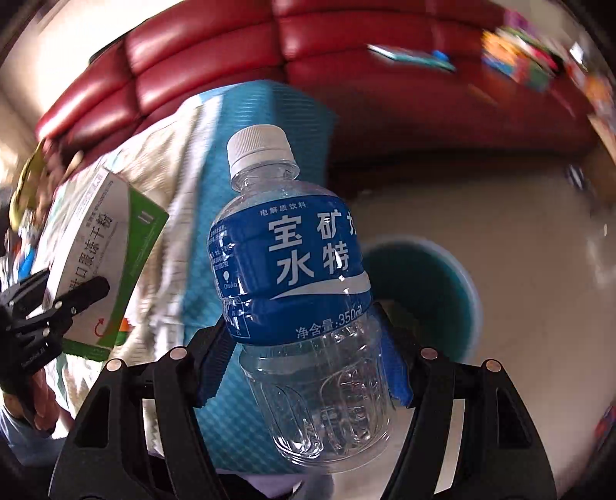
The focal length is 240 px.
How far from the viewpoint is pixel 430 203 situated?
0.812 metres

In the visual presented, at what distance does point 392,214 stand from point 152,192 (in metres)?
0.756

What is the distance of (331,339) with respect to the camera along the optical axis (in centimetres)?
7.2

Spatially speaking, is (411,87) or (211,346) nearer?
(211,346)

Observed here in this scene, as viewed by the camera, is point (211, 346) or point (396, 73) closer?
point (211, 346)

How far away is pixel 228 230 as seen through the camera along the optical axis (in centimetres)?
7.4

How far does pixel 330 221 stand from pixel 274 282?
0.027 m

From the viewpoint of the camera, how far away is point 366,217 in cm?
82.9

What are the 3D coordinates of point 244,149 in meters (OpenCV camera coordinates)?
(-0.025, -0.041, 0.089)

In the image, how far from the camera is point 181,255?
284 millimetres

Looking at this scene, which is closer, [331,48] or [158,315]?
[158,315]

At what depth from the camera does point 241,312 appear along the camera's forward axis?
0.073 meters

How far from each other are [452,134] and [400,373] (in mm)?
693

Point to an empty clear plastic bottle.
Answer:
(300, 277)

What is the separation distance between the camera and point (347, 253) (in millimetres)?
80

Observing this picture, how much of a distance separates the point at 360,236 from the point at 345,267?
0.748 m

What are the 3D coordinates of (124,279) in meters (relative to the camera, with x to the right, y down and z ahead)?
(-0.136, 0.024, 0.140)

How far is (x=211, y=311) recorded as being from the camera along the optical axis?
0.809 feet
